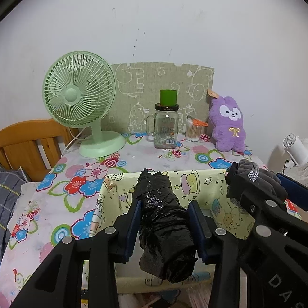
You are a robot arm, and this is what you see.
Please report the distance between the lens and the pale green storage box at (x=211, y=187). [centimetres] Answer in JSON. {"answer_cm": 22.8}
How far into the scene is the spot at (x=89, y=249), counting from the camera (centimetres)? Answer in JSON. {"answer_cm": 6.2}
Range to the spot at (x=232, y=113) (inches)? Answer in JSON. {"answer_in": 17.7}
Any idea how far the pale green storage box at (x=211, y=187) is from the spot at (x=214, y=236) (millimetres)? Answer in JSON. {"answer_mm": 177}
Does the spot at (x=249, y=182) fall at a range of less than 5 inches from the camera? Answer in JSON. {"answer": true}
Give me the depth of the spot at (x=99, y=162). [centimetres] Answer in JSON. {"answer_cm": 41.1}
